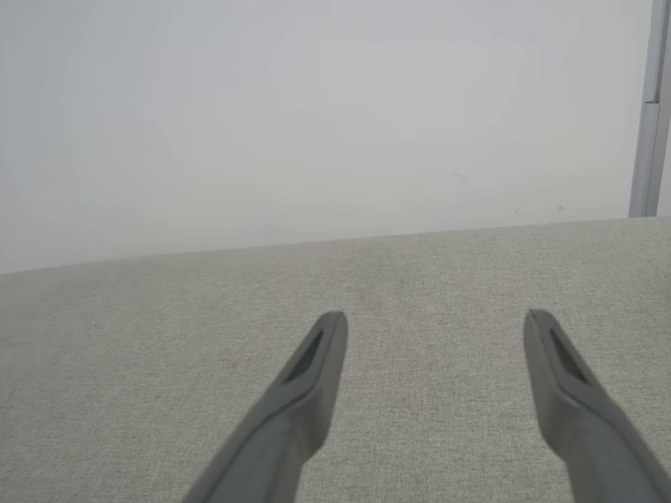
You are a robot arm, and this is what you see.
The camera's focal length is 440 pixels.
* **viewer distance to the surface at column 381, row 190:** 67.0 centimetres
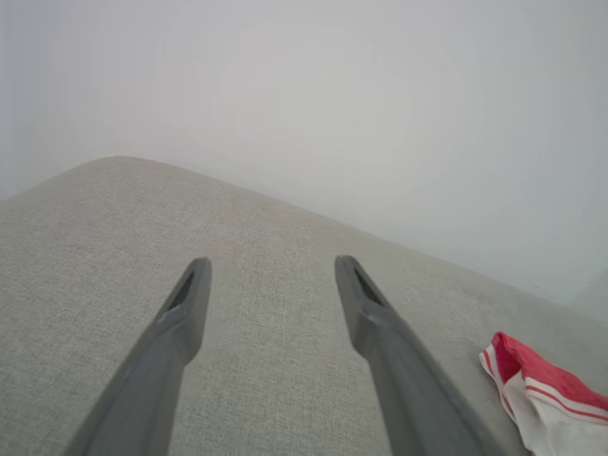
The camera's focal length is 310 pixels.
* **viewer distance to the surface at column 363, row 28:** 50.6 centimetres
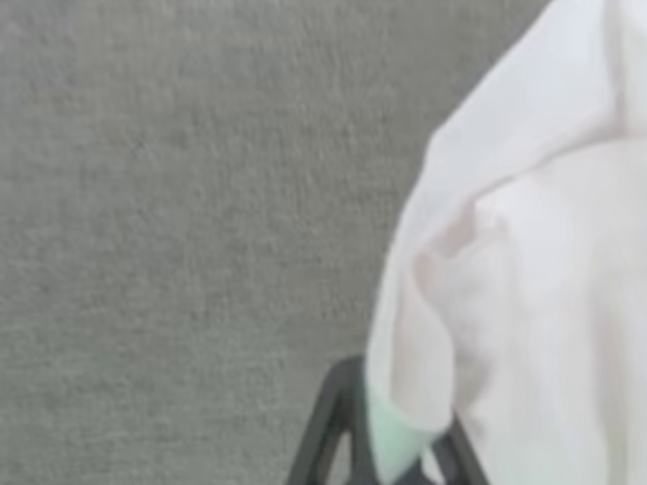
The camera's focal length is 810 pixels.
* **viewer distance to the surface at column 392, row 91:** 19.8 centimetres
